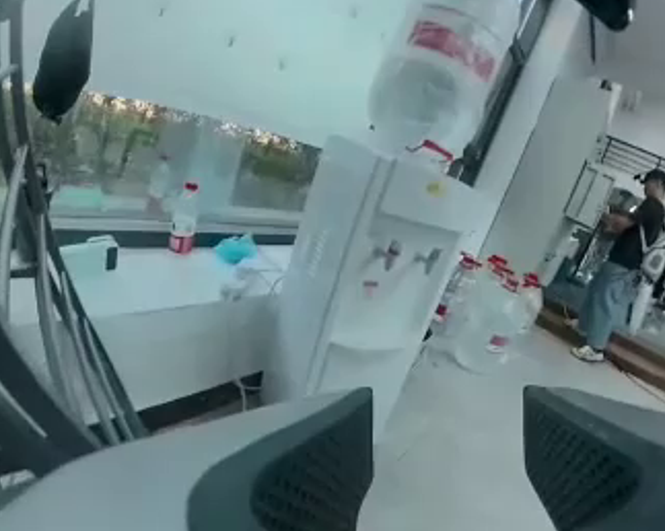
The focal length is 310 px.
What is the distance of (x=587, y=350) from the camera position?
1763mm

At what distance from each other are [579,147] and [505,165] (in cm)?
53.0

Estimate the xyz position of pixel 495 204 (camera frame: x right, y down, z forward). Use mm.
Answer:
(1094, -421, 1902)

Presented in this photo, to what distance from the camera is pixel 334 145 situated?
0.680m

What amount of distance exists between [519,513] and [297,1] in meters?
1.769

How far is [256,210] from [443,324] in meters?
1.032

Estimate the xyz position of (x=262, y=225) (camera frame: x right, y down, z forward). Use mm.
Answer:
(-268, -149, 1230)

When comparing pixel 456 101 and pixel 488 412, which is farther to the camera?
pixel 488 412

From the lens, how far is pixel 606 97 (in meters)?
1.307

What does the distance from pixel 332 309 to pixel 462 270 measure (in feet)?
3.507

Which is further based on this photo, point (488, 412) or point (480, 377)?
point (480, 377)

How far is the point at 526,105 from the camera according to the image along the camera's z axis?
5.527ft

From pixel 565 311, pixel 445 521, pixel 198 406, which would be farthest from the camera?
pixel 565 311

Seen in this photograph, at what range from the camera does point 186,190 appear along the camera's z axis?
2.767 feet

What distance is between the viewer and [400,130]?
581 mm

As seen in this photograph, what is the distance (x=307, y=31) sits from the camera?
36.07 inches

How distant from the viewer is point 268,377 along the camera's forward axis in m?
0.965

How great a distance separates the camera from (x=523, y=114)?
1.701m

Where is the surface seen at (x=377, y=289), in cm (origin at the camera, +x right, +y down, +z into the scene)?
(9.4, 5.1, 66.6)

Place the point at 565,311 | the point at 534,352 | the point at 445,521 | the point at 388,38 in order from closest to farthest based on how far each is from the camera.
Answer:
the point at 445,521, the point at 388,38, the point at 534,352, the point at 565,311

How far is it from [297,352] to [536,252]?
1743mm

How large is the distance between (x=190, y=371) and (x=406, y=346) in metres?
0.564

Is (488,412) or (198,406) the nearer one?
(198,406)
